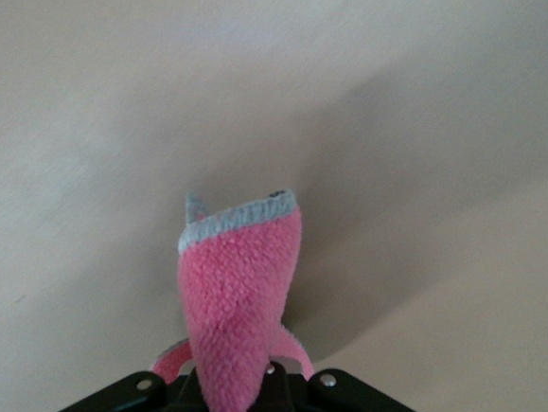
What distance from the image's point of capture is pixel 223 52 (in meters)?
0.168

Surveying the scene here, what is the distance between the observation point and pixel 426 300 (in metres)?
0.217

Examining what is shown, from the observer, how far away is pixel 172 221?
203 millimetres

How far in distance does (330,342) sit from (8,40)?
238 millimetres

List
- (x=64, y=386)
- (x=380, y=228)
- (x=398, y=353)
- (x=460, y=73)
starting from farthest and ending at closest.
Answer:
(x=64, y=386), (x=398, y=353), (x=380, y=228), (x=460, y=73)

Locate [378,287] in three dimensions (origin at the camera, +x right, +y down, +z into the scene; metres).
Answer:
(0.061, 0.048, 0.214)

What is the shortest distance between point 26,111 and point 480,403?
12.86 inches

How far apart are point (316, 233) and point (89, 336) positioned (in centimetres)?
16.4

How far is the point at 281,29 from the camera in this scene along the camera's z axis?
0.536ft

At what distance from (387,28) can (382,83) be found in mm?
23

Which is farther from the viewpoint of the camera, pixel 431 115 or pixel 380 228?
pixel 380 228

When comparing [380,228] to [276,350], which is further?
[380,228]

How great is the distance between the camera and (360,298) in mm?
218

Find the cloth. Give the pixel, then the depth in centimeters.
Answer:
[241, 289], 11.1 centimeters

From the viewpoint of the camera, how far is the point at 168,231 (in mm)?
205

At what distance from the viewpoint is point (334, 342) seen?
23.2cm

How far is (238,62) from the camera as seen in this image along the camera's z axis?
0.169m

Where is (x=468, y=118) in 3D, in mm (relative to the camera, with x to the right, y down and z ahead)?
(93, -42, 175)
